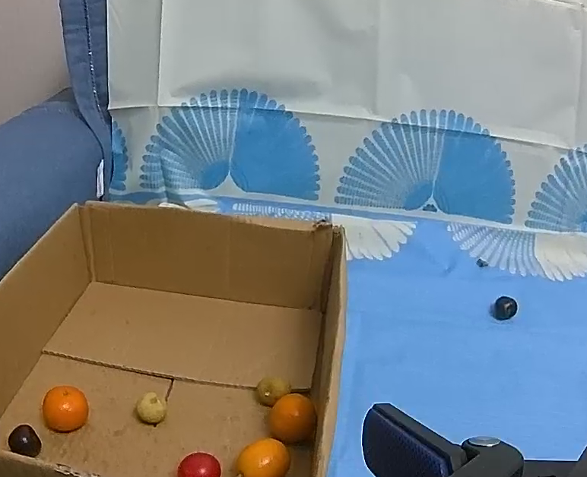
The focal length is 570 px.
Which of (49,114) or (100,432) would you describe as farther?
(49,114)

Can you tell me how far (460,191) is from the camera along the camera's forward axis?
0.809 meters

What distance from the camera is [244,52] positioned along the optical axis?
0.768 metres

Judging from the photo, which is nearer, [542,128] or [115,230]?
[115,230]

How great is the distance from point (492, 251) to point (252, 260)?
363 mm

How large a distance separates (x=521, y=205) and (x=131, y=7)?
2.097 feet

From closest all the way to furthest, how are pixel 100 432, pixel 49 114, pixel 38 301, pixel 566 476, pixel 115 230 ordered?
pixel 566 476, pixel 100 432, pixel 38 301, pixel 115 230, pixel 49 114

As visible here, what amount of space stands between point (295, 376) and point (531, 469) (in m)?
0.426

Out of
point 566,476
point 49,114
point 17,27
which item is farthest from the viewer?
point 17,27

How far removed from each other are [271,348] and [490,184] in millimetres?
450

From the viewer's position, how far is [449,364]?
1.859 ft

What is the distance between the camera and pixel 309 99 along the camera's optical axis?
2.575 ft

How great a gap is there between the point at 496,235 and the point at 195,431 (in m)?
0.534

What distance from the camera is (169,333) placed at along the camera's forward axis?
0.548m

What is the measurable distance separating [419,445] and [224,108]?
0.727 meters

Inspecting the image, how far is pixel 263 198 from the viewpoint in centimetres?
83.0

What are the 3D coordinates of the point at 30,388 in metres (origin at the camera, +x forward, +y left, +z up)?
(0.457, 0.231, -0.134)

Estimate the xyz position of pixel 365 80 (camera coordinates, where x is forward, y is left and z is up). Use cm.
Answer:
(77.4, -10.5, 22.0)

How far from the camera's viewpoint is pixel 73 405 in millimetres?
412

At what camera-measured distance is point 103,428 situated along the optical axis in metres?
0.428

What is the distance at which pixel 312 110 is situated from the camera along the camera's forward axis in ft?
2.585

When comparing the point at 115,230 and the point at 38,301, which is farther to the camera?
the point at 115,230

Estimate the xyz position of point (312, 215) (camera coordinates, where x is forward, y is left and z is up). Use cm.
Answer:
(80.8, -2.8, 3.3)
